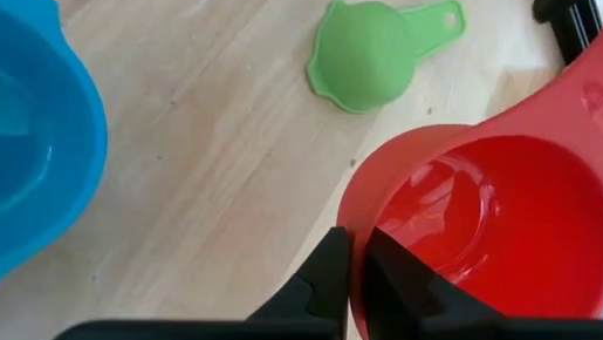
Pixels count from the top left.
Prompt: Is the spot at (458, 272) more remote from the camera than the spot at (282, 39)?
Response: No.

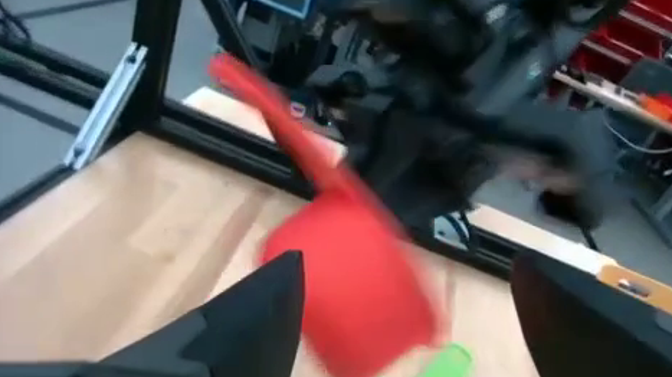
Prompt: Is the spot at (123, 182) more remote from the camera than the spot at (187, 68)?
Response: No.

